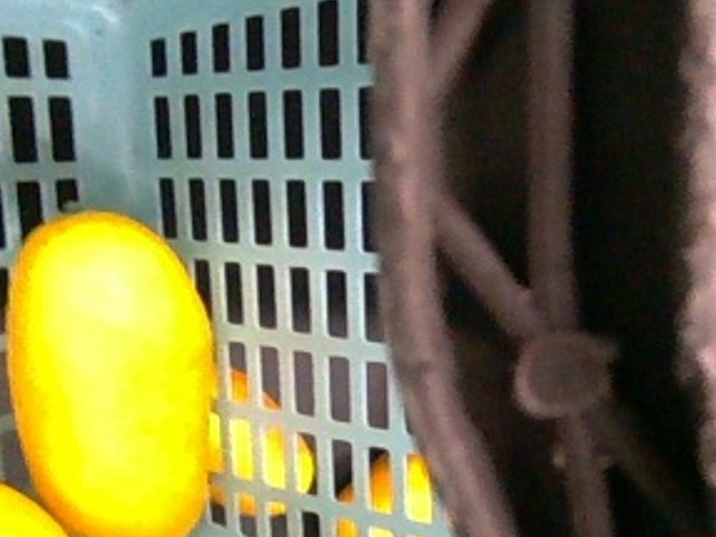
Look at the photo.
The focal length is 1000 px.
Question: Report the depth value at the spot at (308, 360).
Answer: around 305 millimeters

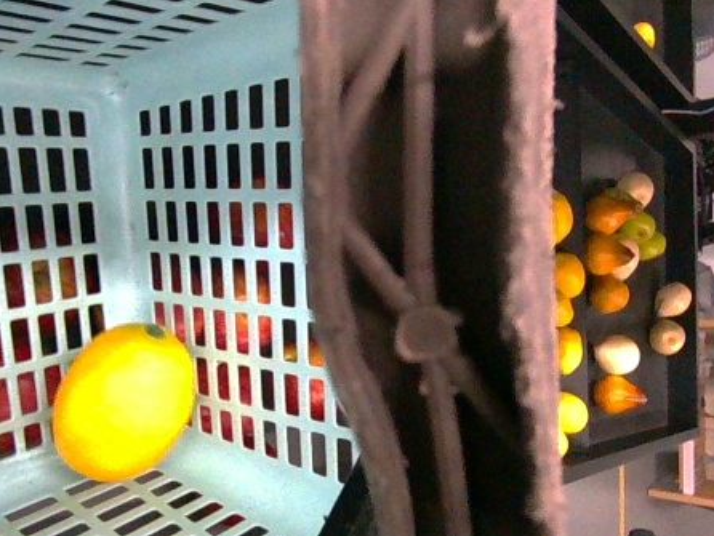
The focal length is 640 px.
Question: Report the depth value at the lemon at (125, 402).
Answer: around 300 millimeters

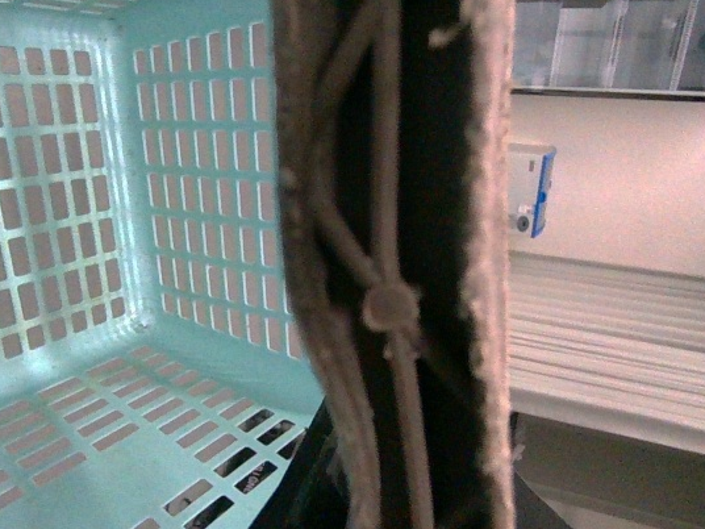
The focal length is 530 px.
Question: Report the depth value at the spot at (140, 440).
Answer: around 278 millimeters

